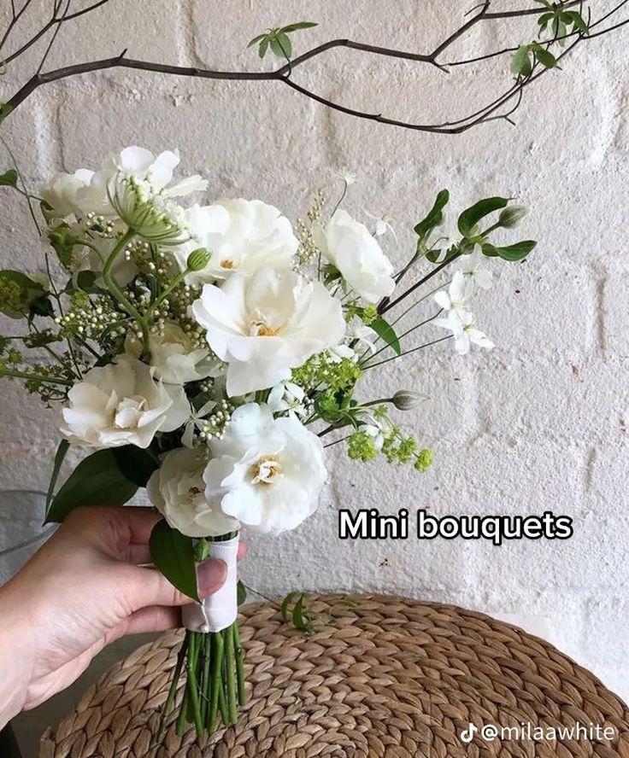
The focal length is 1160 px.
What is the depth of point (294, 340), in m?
0.52
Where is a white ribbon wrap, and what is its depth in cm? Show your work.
Location: (220, 599)
Edges: (203, 632), (236, 537)
Size in the image = sqrt((236 - 203)^2 + (632 - 537)^2) = 101 px
Actual size: about 5.6 cm
Depth = focal length * actual size / size in the image = 1160 * 5.6 / 101 = 64.3 cm
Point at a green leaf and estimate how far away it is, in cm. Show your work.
Location: (92, 486)
Edges: (46, 514), (120, 471)
Size in the image = sqrt((120 - 46)^2 + (514 - 471)^2) = 86 px
Actual size: about 4.7 cm
Depth = focal length * actual size / size in the image = 1160 * 4.7 / 86 = 63.4 cm
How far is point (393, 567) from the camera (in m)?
0.83
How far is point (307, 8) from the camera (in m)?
0.70
